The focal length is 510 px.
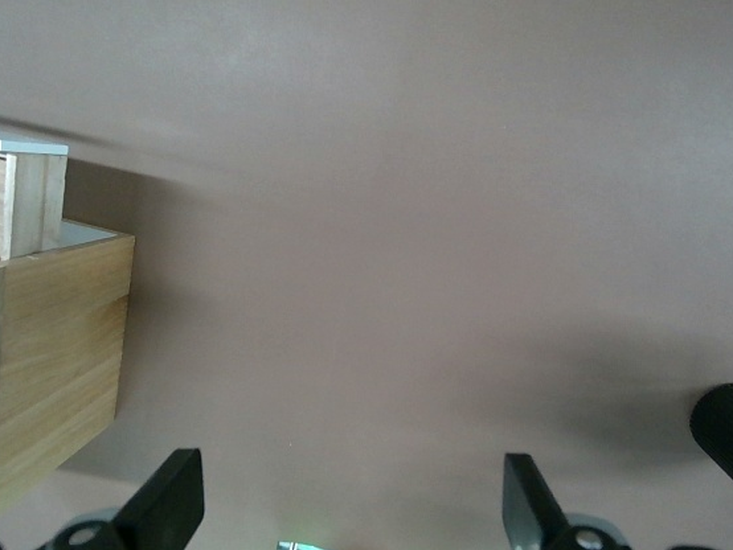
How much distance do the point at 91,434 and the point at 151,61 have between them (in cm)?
44.8

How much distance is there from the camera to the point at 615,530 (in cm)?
62.8

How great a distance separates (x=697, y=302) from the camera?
55.9 cm

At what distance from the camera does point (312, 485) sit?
669 mm

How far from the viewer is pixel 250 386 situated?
0.651 meters

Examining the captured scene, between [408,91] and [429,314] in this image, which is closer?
[408,91]

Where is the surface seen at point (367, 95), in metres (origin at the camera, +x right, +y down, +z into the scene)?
(0.001, -0.196, 0.559)

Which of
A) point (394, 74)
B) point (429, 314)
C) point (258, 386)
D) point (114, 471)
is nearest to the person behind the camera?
point (394, 74)

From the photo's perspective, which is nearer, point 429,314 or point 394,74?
point 394,74

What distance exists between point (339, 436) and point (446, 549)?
0.689 feet

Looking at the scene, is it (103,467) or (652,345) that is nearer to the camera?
(652,345)

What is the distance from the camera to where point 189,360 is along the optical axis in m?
0.654

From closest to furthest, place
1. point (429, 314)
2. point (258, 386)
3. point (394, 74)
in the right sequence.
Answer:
point (394, 74), point (429, 314), point (258, 386)

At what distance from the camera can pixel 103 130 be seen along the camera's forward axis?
60.6 cm

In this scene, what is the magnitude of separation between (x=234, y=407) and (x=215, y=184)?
28.1 cm

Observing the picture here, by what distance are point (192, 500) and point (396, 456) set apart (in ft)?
1.750

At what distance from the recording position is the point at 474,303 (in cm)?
59.2

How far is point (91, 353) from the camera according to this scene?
595 mm

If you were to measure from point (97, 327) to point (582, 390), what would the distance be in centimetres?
56.9

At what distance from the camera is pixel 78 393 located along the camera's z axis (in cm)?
59.0

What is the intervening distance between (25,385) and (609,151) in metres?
0.634

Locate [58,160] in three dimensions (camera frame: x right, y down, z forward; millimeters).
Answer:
(-290, -108, 494)

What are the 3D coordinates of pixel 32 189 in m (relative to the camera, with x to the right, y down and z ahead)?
(-0.299, -0.077, 0.470)
